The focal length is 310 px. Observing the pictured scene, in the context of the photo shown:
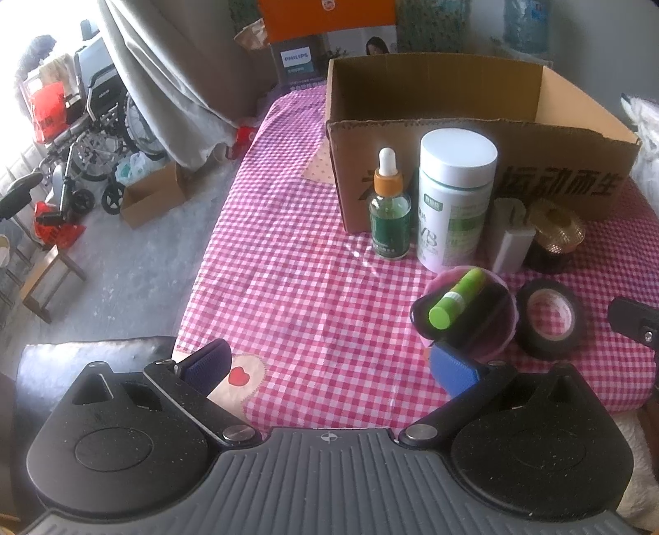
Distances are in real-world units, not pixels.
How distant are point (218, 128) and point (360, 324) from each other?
118.7 cm

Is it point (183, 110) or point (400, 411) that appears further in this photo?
point (183, 110)

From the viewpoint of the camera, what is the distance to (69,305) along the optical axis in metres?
0.923

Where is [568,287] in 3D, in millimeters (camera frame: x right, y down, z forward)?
(198, 13, 201)

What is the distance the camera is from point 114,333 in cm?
80.9

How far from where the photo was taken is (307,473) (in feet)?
0.164

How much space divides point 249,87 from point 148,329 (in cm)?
115.2

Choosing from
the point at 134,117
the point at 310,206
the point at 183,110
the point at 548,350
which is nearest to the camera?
the point at 548,350

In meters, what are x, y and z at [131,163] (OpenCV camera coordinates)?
(-0.947, -0.513, 1.180)

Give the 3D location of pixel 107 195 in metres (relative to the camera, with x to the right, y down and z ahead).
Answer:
(-1.061, -0.361, 1.158)

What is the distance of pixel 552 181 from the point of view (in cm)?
20.5

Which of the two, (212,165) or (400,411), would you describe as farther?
(212,165)

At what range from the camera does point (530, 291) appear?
0.634 ft

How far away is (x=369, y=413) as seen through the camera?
17.9 centimetres

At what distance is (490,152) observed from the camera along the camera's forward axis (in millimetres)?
157

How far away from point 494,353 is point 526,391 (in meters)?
0.098

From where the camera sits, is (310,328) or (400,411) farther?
(310,328)

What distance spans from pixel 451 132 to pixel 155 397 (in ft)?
0.680

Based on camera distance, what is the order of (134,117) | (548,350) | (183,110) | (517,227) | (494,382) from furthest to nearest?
(134,117) > (183,110) > (517,227) > (548,350) > (494,382)

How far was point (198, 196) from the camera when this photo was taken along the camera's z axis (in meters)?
1.145

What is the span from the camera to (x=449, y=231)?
19.3 centimetres

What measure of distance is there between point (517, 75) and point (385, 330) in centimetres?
37.7

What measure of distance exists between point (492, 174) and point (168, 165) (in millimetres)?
1343
